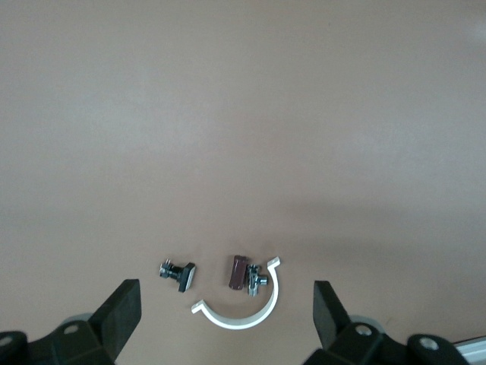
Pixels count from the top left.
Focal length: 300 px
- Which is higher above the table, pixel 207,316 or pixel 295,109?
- pixel 207,316
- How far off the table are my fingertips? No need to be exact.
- approx. 41 cm
